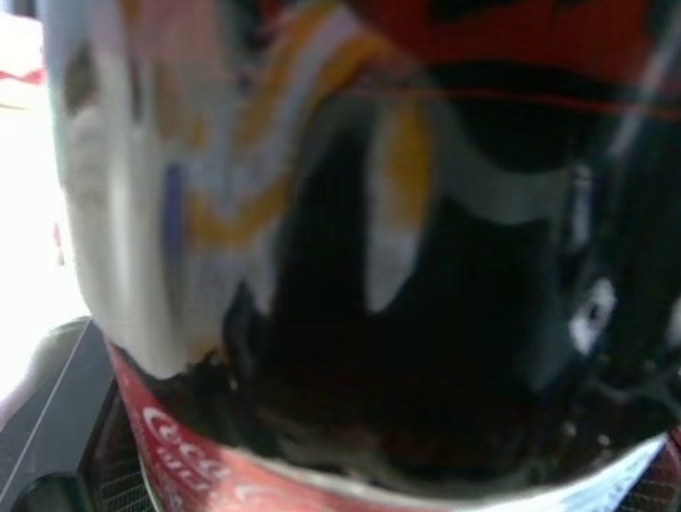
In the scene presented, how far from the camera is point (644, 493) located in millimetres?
67

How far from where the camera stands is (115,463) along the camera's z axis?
0.204 feet

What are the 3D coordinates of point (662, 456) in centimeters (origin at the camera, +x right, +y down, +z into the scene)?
(3.4, 2.1, 6.5)

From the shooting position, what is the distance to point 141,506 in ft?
0.22

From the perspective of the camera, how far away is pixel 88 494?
58 mm

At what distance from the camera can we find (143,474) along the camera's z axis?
0.07 meters

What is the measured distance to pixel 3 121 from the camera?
1.589ft

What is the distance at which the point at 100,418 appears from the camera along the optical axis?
0.06 meters

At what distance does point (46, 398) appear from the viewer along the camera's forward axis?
0.06 m

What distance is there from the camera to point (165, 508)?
0.221 ft

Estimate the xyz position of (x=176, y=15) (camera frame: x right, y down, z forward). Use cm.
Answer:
(-1.6, -2.3, 5.5)

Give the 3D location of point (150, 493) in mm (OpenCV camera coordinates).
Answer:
(-22, 28, 68)
